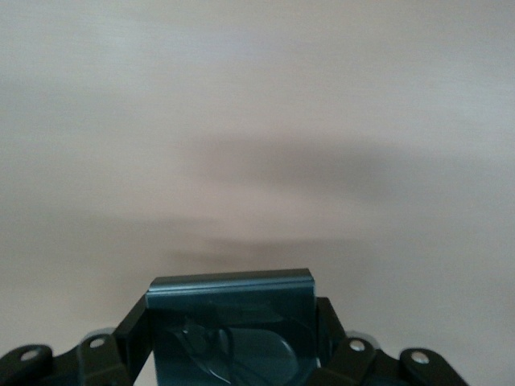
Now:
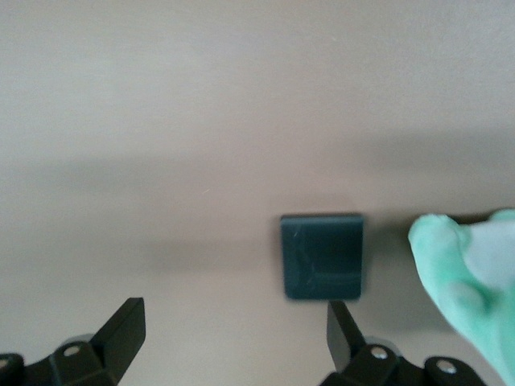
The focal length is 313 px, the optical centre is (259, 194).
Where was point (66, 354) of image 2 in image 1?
on the gripper
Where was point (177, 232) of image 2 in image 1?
[391, 341]
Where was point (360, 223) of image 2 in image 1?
out of view
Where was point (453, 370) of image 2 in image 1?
on the gripper
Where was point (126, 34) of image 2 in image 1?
[449, 115]
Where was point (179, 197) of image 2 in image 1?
[413, 305]
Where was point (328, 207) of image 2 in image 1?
out of view
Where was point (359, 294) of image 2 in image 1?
out of view
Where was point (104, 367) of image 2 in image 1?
on the gripper
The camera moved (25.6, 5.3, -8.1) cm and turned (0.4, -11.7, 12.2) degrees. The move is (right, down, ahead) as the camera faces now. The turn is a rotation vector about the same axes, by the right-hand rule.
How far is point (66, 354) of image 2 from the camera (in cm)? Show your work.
Match in image 1: it moves with the camera, so can't triangulate
Depth ≈ 10.3 cm
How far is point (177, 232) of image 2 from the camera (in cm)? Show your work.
Match in image 1: (391, 341)
Lens distortion: small
Without the rotation = (391, 341) rotated by (-0.4, 11.7, -12.2) degrees = (509, 320)
Shift in x = 509 - 177 = 332 px
Pixels from centre = 509 - 259 = 250 px
Depth = (focal length × move right - pixels from centre × move ahead) / shift = (313 × 25.6 - 250 × (-8.1)) / 332 = (8012.8 - (-2025)) / 332 = 10037.8 / 332 = 30.2 cm
